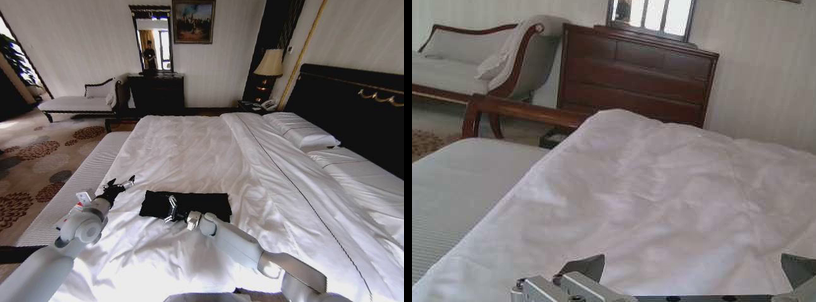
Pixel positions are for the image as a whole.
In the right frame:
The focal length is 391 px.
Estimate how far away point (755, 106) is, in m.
3.514
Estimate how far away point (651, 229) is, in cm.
70.4
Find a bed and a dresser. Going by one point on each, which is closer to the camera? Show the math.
Bed: at (681, 199), depth ≈ 86.5 cm
Dresser: at (637, 70), depth ≈ 292.5 cm
Compare the depths: 86.5 < 292.5
Closer to the camera: bed
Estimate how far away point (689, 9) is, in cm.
318.2
